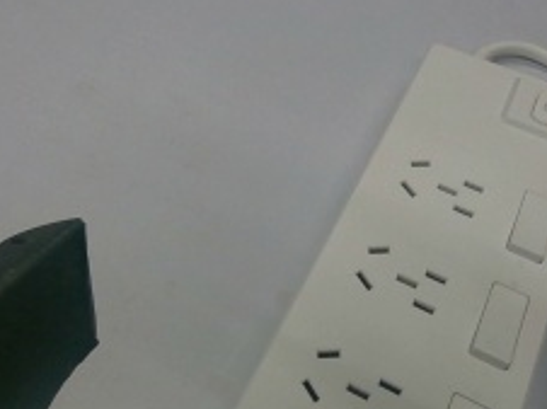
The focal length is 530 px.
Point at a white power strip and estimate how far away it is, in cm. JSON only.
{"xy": [415, 313], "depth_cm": 19.0}
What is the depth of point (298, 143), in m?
0.26
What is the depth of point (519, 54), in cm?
27.6
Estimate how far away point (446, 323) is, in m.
0.19
